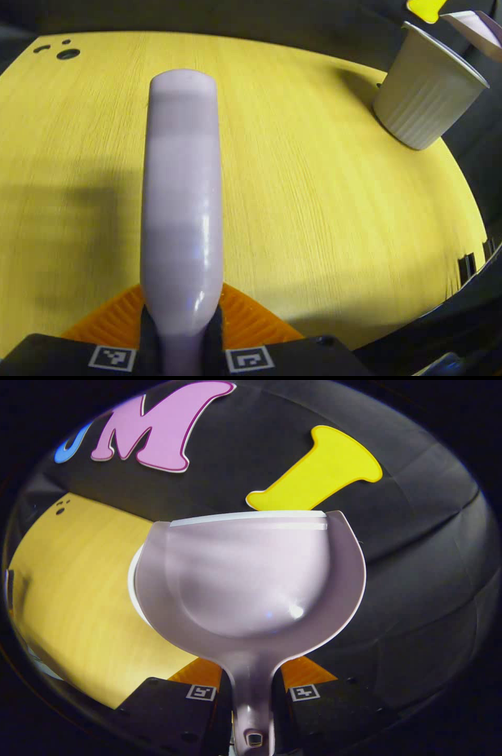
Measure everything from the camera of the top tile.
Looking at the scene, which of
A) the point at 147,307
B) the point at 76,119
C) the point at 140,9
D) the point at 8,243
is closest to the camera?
the point at 147,307

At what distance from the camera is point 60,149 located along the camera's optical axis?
26.8 cm

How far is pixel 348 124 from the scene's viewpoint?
1.516 ft

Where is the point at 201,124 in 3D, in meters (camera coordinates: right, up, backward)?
(-0.023, 0.034, -0.119)

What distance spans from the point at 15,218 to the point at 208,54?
497 mm

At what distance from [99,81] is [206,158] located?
1.254ft

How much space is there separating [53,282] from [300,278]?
260mm

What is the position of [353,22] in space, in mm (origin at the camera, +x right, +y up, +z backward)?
(319, 475, -531)

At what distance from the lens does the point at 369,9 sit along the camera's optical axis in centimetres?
49.3

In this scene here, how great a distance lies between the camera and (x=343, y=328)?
0.25 meters

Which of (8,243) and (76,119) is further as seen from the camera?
(76,119)

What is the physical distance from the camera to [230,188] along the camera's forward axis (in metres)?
0.31

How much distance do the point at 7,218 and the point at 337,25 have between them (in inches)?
32.15

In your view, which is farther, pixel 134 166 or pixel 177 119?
pixel 134 166

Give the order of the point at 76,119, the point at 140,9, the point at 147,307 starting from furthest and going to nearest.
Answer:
the point at 140,9 → the point at 76,119 → the point at 147,307

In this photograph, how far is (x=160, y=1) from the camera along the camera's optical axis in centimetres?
41.5

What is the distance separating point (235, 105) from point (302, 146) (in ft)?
0.43

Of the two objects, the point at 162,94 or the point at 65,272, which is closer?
the point at 162,94

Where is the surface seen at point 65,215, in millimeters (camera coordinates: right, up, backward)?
(-197, -40, -230)

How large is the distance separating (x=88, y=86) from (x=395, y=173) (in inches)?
22.26

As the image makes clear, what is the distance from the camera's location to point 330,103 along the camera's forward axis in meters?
0.49

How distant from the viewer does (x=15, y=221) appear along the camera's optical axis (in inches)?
7.92

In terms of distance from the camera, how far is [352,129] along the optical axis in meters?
0.46
